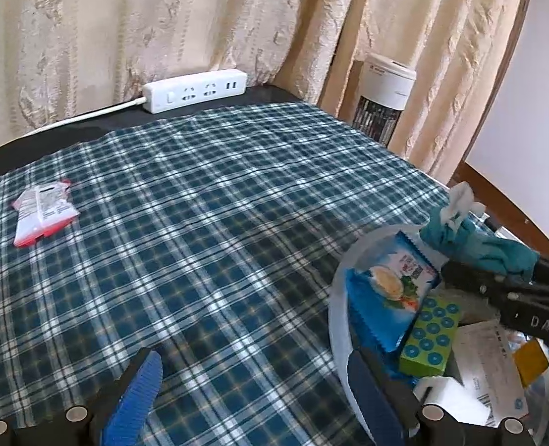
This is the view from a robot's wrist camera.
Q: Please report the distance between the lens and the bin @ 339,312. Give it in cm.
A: Around 17.5 centimetres.
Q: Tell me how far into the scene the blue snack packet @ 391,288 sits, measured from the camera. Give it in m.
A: Around 0.179 metres.
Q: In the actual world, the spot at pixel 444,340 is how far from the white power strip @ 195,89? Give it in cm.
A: Around 46.7 centimetres.
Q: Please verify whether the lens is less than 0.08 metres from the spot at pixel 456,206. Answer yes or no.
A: No.
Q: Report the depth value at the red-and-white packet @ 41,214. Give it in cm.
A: Around 20.5 centimetres.
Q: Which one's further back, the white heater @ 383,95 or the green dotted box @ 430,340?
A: The white heater.
